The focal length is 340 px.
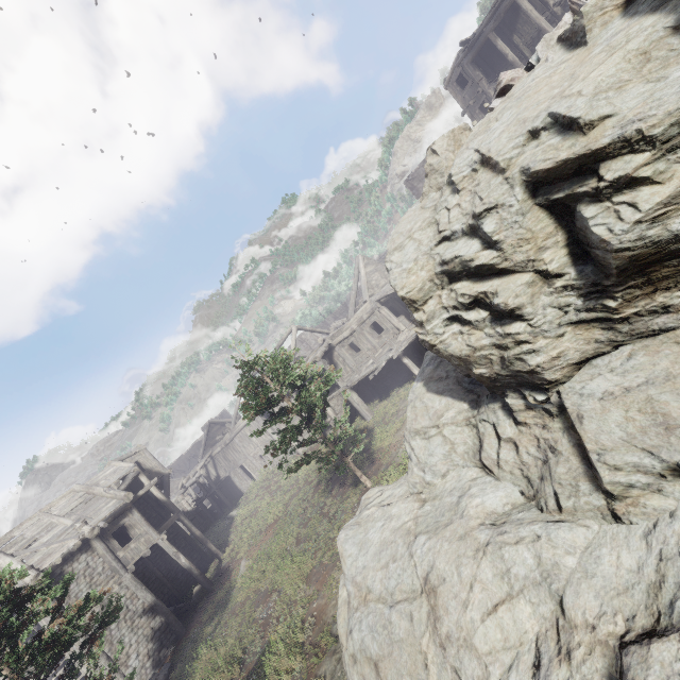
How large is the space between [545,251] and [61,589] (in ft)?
55.4

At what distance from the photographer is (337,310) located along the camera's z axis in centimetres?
5247

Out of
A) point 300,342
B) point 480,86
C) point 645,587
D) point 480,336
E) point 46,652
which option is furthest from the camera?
point 300,342

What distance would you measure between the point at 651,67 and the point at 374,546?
8898 millimetres

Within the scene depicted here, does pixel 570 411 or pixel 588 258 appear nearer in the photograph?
pixel 588 258

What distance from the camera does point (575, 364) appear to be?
4992 millimetres

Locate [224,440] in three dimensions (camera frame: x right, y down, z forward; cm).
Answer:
(-1186, 1033, 3497)

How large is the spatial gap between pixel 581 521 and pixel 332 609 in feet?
27.6

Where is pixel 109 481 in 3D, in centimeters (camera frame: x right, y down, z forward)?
(-1486, 917, 2197)

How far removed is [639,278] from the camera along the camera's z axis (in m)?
4.03

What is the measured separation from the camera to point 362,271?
79.3 feet

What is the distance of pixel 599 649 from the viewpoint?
3.52 metres

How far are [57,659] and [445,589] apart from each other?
13.1m

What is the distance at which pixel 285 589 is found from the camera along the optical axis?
490 inches

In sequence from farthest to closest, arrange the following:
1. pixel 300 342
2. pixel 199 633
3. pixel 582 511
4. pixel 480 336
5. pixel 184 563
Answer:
pixel 300 342 → pixel 184 563 → pixel 199 633 → pixel 480 336 → pixel 582 511

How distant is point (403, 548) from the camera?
22.7 ft

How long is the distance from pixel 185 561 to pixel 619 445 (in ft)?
76.0

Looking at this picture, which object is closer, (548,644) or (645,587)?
(645,587)

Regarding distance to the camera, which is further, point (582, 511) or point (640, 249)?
point (582, 511)

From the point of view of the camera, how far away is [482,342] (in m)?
5.79

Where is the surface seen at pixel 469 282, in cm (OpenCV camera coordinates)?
(220, -99, 580)

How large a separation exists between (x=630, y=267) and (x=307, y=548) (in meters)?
15.2

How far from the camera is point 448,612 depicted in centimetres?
523
